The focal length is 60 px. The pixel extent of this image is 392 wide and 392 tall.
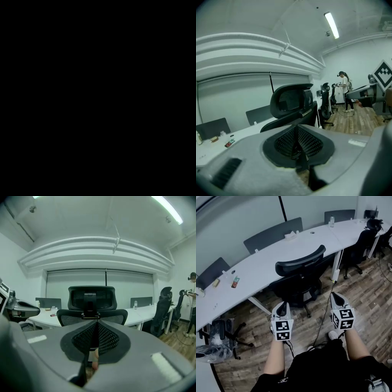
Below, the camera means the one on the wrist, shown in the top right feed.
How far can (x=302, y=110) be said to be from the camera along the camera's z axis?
0.31 metres

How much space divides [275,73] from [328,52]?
8.830 ft

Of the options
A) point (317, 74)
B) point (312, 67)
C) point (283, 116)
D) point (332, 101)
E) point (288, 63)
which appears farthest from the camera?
point (317, 74)

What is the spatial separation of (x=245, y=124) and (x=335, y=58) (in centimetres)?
393.7

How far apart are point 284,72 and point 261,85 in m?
0.77

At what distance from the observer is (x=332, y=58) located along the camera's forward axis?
2153 millimetres

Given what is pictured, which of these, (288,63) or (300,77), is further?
(300,77)

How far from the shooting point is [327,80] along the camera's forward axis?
2622mm

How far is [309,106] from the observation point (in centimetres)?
31.2

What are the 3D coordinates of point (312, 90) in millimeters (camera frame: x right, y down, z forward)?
(805, -317, 2378)

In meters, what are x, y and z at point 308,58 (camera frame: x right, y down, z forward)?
(0.404, -1.097, 1.372)

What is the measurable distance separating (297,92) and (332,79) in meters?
2.95

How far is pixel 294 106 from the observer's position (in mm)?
320

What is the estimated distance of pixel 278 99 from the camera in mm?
285

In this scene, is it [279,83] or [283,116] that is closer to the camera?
[283,116]

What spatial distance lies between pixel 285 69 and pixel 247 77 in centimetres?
95.3

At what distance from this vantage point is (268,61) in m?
1.09

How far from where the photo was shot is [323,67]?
218.1 cm

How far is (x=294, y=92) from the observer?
11.72 inches

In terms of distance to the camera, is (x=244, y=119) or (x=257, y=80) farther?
(x=257, y=80)

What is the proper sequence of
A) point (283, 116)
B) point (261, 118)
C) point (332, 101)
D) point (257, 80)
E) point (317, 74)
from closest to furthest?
point (283, 116) → point (261, 118) → point (257, 80) → point (332, 101) → point (317, 74)

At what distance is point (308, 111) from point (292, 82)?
1.58 m

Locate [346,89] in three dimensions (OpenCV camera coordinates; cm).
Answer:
(168.7, -26.2, 148.5)
